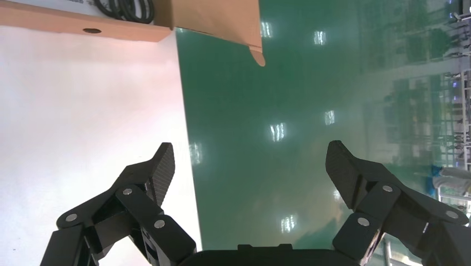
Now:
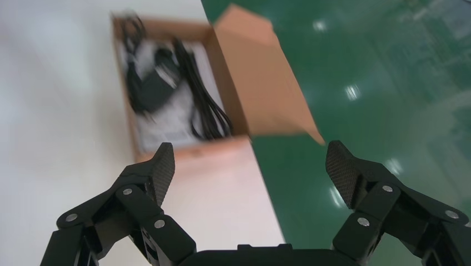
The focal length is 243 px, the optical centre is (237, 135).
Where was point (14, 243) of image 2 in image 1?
out of view
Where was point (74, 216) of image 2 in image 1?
on the gripper
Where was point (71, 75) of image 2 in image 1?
out of view
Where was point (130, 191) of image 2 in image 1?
on the gripper
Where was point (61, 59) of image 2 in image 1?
out of view
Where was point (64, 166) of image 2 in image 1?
out of view
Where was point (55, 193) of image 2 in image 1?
out of view
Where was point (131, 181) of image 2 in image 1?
on the gripper
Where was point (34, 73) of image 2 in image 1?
out of view
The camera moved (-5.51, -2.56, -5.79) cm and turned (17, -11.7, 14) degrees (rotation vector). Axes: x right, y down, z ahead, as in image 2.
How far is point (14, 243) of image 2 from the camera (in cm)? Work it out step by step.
In image 1: out of view, so can't triangulate
Depth by eye ~ 27.4 cm
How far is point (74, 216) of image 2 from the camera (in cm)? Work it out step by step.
In image 1: it moves with the camera, so can't triangulate
Depth by eye ~ 8.8 cm
